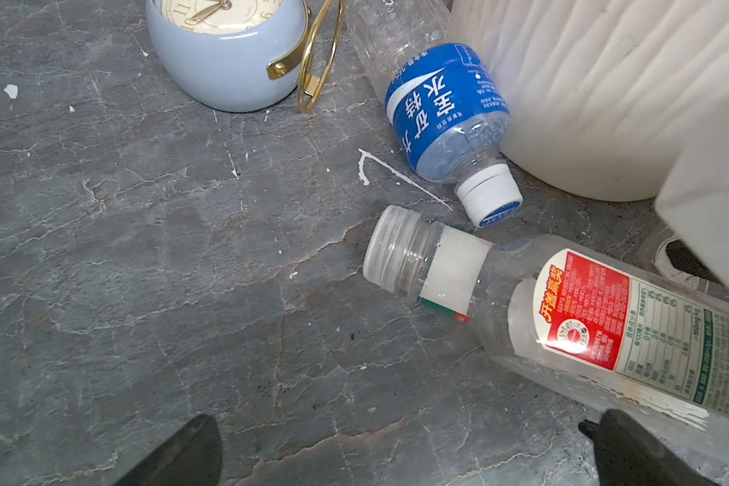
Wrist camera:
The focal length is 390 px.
<question>To avoid a collision with the white cap @ (489, 195), should the gripper sidestep left or right?</question>
<answer>left</answer>
<question>Compared with the white cap @ (489, 195), is the blue-labelled bottle @ (447, 111) down or up in the picture?</question>
<answer>up</answer>
<question>gripper too close to the blue-labelled bottle @ (447, 111). which way should it move sideways, left or right?</question>
<answer>left</answer>
